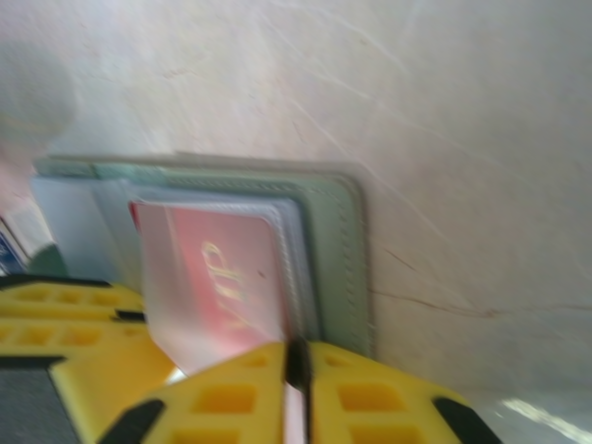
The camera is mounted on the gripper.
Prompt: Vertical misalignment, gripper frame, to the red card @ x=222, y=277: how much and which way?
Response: up by 1.8 centimetres

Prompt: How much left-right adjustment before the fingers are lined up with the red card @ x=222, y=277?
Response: left by 1.9 centimetres

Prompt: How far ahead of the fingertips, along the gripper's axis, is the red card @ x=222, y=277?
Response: 1.0 centimetres

